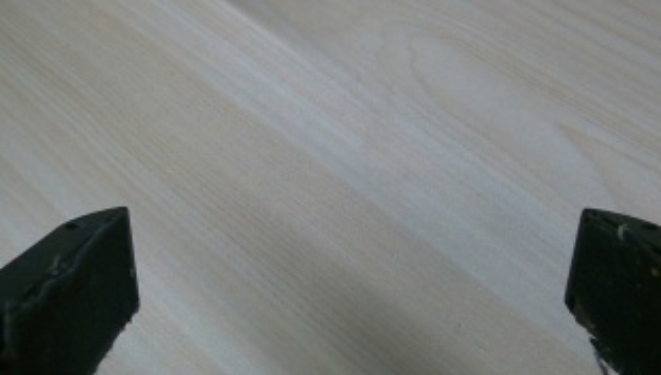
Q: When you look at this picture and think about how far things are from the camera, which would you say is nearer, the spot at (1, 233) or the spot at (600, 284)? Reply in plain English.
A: The nearer one is the spot at (600, 284).
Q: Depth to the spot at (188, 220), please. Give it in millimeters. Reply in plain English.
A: That's 177 mm.
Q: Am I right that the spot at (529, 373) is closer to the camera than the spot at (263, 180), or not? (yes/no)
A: yes
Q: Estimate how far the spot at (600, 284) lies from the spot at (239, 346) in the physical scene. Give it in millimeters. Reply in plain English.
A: About 115 mm apart.
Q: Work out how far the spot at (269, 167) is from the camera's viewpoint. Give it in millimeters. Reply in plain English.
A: Approximately 183 mm.
